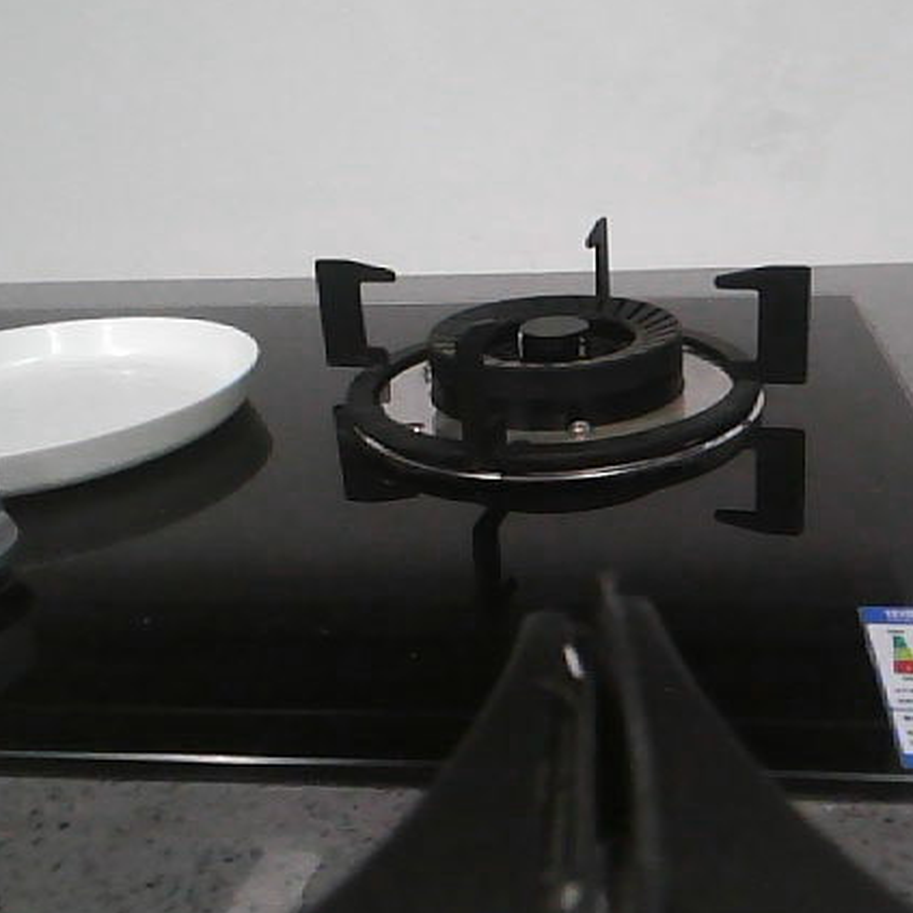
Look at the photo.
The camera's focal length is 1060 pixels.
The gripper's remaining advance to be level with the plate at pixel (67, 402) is 35 centimetres.
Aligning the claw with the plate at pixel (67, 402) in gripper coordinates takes 23 centimetres to the left and 10 centimetres down.
